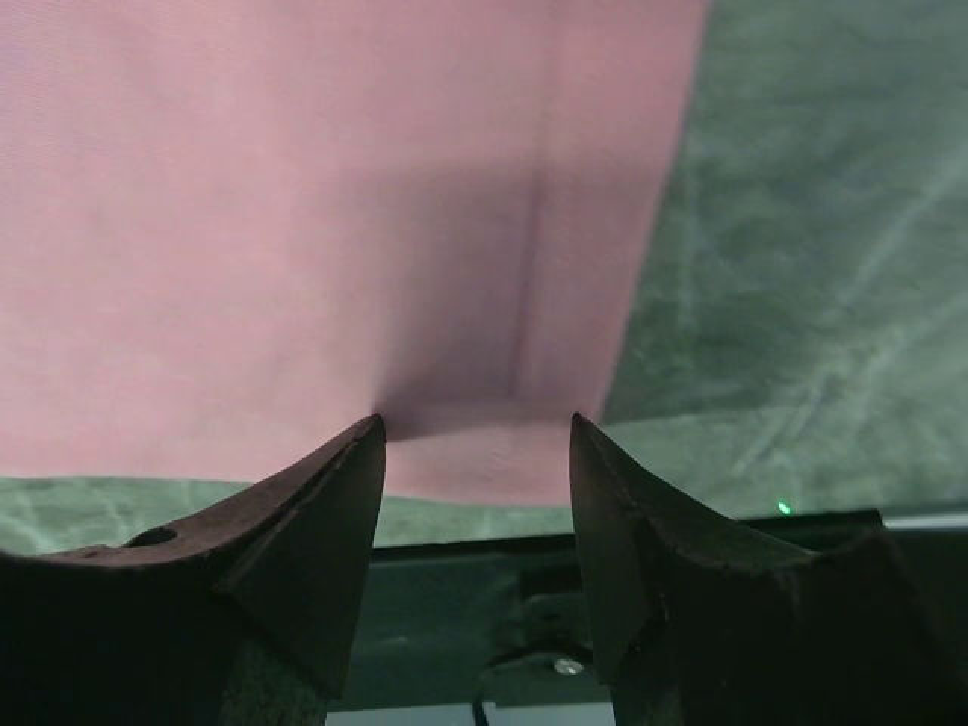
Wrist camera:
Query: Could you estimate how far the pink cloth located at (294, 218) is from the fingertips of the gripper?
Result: about 6.6 cm
